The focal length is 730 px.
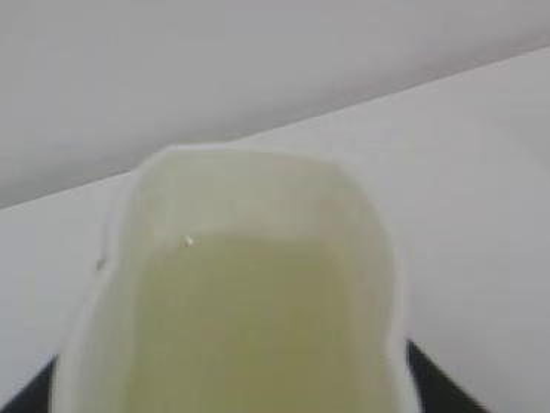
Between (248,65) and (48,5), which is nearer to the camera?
(48,5)

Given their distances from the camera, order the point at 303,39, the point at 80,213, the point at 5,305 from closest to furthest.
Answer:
1. the point at 5,305
2. the point at 80,213
3. the point at 303,39

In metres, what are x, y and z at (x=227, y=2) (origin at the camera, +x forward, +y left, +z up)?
(0.379, 0.025, 0.108)

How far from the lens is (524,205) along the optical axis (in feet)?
1.257

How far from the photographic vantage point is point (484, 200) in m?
0.386

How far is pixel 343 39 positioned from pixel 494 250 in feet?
0.527

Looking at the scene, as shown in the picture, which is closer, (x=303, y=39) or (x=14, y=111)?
(x=14, y=111)

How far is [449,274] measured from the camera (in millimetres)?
344

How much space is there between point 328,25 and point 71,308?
22.0cm

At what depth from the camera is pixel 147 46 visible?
1.226 ft

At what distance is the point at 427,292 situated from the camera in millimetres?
335

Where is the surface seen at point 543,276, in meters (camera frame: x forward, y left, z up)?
(0.344, -0.121, -0.031)

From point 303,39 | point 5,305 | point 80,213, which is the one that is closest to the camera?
point 5,305

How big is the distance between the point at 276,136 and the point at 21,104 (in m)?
0.146

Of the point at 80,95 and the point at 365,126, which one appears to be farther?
the point at 365,126

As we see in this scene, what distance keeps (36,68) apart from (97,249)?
0.309ft

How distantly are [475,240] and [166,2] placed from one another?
0.630 ft

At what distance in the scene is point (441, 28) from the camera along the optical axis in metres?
0.476

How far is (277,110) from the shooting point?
45.8cm

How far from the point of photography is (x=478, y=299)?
13.07 inches

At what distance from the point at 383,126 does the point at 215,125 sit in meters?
0.101

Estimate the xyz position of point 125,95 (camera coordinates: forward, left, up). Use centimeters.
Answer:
(38.9, 8.1, 6.0)

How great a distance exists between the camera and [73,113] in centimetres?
38.1
